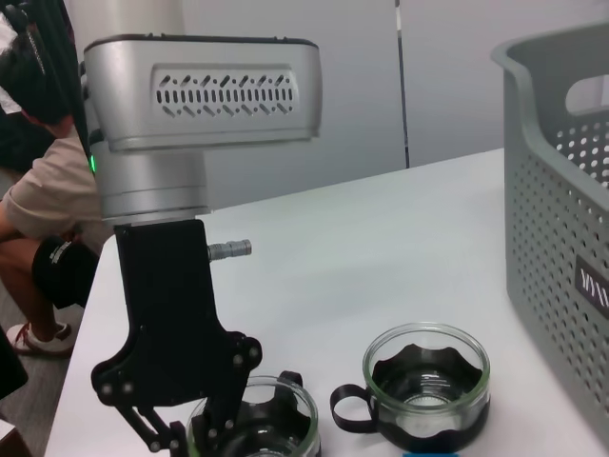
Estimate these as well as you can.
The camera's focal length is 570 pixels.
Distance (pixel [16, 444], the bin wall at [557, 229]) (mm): 719
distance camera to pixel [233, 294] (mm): 528
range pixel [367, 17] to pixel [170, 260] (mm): 517
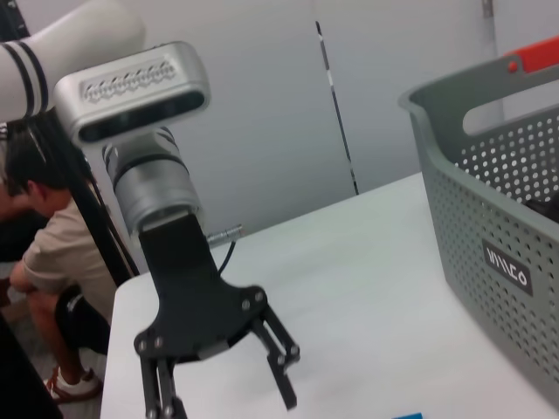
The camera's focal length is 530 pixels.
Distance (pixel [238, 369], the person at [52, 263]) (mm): 1062
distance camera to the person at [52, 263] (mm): 1405
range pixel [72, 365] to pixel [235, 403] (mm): 1351
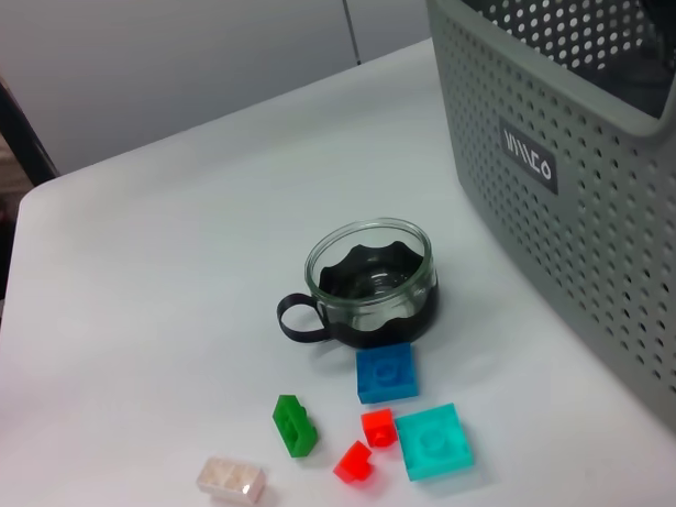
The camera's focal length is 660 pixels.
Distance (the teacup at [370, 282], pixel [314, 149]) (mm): 209
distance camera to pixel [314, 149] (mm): 594
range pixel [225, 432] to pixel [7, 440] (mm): 149
